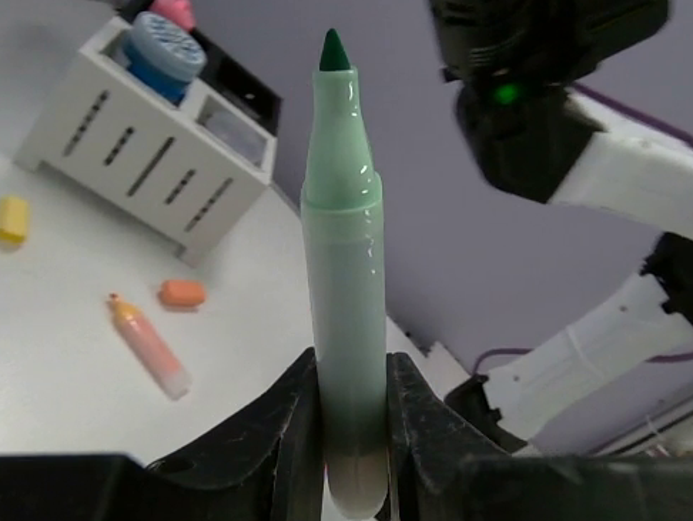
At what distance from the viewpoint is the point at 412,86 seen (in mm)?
784

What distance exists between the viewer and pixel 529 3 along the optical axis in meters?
0.278

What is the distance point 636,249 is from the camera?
0.736 metres

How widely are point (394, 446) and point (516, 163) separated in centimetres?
27.0

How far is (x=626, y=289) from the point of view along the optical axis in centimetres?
47.4

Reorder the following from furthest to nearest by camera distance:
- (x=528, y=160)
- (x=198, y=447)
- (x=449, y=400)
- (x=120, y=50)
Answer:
(x=449, y=400) → (x=120, y=50) → (x=528, y=160) → (x=198, y=447)

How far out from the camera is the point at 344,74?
88 mm

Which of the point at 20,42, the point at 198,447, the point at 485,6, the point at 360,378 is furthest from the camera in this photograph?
the point at 20,42

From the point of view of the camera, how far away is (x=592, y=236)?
755 mm

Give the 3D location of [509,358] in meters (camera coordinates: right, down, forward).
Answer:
(0.252, 0.152, 0.841)

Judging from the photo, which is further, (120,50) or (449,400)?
(449,400)

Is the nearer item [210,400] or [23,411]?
[23,411]

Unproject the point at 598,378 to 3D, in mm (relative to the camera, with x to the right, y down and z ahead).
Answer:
(226, 106, 482)

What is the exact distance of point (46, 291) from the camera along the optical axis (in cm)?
44.8

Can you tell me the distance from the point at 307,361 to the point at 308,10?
2.545 feet

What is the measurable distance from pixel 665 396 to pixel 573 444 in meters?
0.160

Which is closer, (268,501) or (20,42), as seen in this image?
(268,501)

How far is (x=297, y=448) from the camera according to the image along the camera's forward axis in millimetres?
81

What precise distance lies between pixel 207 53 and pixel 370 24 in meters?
0.257

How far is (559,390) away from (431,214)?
0.383m

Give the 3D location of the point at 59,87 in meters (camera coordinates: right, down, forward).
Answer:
(-0.234, -0.140, 0.477)

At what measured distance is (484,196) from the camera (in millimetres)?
790

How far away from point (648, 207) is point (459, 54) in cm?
17.4
